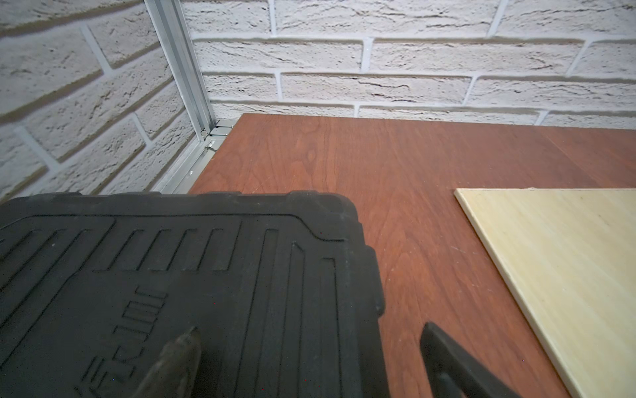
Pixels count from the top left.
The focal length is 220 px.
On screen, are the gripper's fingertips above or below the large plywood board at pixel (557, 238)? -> below
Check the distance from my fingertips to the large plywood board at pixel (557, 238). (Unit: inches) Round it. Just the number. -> 11
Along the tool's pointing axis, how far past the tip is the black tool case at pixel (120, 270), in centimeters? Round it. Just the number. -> 4
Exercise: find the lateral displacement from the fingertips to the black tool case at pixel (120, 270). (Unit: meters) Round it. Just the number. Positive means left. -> +0.11
